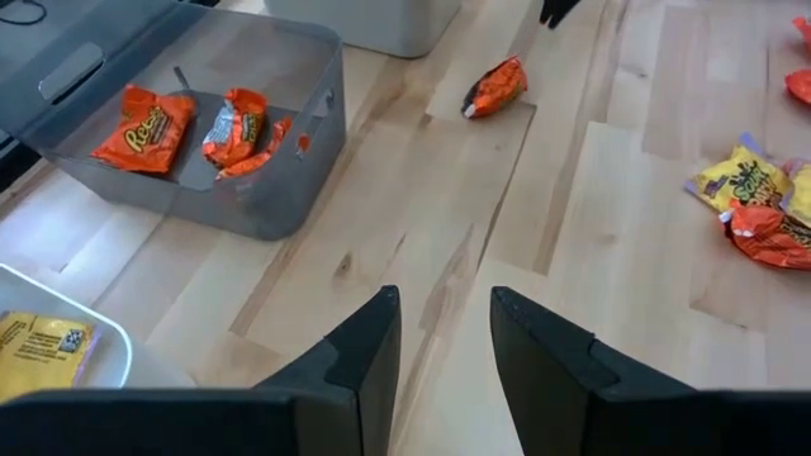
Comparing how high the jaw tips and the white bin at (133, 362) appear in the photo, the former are higher.
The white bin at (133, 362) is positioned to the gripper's left.
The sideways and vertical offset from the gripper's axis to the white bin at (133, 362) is 124 millimetres to the left and 53 millimetres down.
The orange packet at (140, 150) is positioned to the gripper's left.
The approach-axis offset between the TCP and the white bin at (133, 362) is 43 millimetres.
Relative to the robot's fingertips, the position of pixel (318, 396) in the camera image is lower.
